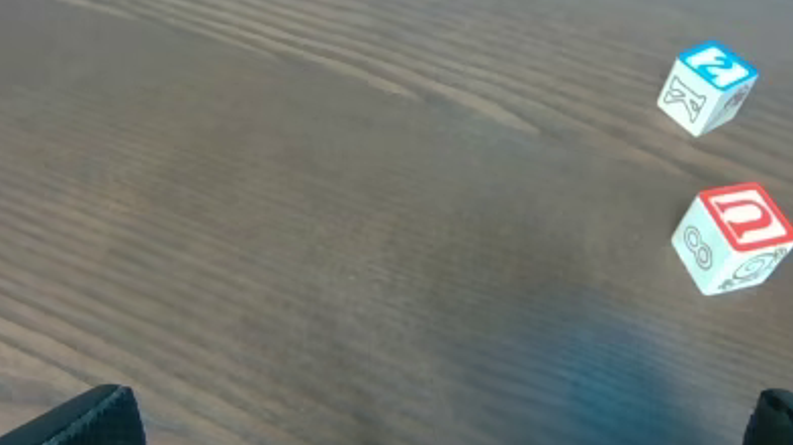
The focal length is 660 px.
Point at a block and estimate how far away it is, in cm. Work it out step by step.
Location: (737, 237)
Opposite edges: (687, 267), (778, 206)
Apparent size = √((778 - 687)² + (267 - 206)²) = 110 px
Physical size ≈ 4.2 cm
Depth = focal length × physical size / apparent size = 660 × 4.2 / 110 = 25.2 cm
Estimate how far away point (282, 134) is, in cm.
29.9
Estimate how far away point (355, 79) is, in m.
0.328
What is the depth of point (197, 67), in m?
0.323
